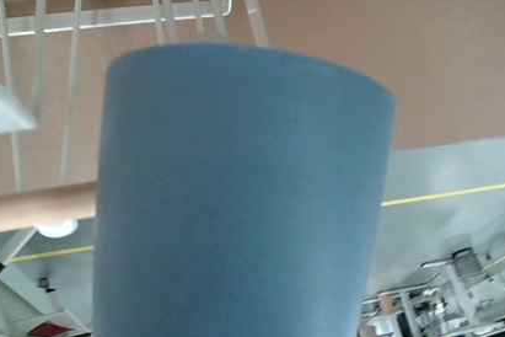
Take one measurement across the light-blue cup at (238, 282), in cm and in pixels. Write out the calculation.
Physical size ≈ 6.8 cm
Edges: (94, 268), (362, 294)
Size in pixels = √((362 − 94)² + (294 − 268)²) = 269 px
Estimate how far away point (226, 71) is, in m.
0.094
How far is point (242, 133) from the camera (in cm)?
9.7
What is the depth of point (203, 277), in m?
0.105
